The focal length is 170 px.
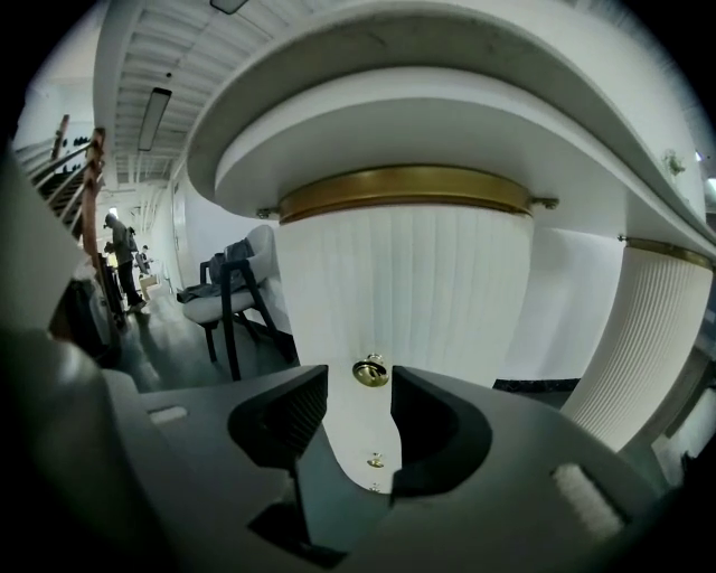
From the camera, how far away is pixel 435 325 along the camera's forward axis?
0.103 meters

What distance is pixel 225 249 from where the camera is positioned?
87.0cm

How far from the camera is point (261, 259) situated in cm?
69.6

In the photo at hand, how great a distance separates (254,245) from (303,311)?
99.5 cm

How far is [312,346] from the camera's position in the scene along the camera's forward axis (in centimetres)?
12.7

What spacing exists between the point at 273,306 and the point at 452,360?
1.080m

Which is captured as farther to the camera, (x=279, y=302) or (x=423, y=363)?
(x=279, y=302)

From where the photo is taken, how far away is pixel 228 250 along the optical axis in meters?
0.860

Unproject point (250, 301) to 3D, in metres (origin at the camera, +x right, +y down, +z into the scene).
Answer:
(-0.513, 0.088, 0.689)

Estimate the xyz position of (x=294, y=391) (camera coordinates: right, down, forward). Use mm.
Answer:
(-29, 47, 62)

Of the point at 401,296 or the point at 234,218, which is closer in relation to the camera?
the point at 401,296

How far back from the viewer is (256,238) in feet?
2.885

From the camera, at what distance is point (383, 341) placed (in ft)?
0.354

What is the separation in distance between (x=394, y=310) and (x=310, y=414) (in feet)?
0.250

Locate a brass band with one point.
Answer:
[402, 187]

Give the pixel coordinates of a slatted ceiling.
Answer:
(181,64)

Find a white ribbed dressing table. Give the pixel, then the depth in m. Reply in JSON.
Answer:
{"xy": [402, 292], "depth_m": 0.100}

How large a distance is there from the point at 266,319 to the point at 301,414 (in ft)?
2.641

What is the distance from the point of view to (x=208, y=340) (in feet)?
2.578

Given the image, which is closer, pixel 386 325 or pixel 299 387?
pixel 299 387
